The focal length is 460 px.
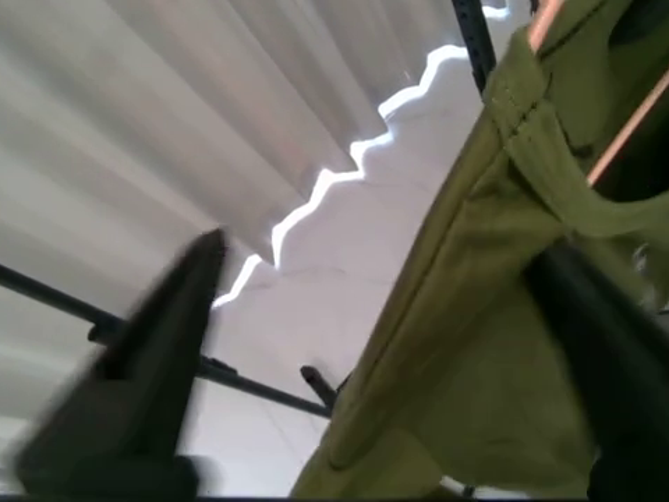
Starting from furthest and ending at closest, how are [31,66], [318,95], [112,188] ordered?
[318,95]
[112,188]
[31,66]

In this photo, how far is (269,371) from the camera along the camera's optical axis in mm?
1341

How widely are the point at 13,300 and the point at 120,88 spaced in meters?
0.594

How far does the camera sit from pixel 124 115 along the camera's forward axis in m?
1.080

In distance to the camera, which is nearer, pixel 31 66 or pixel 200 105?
pixel 31 66

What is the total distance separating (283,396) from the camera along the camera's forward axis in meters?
0.903

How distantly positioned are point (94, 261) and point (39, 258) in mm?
130

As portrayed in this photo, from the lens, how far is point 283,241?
61.25 inches

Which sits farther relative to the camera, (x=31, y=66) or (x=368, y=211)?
(x=368, y=211)

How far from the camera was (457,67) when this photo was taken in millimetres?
1565

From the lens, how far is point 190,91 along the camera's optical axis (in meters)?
1.135

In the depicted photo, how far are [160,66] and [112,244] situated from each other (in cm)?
49.1

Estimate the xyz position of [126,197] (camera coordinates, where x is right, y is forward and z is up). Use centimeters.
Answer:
(-54.4, 118.6, 14.0)

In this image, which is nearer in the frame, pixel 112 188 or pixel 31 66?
pixel 31 66

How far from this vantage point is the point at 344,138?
1497 millimetres

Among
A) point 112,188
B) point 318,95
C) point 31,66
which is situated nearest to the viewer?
point 31,66

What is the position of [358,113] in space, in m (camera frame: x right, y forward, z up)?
(0.080, 1.474, 0.447)

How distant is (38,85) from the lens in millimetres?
948

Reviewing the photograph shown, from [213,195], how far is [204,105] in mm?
271

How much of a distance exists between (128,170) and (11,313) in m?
0.471

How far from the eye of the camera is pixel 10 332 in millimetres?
1174

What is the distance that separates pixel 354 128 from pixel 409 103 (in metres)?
0.233

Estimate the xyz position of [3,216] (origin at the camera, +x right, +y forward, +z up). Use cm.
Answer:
(-76.0, 103.7, 7.9)
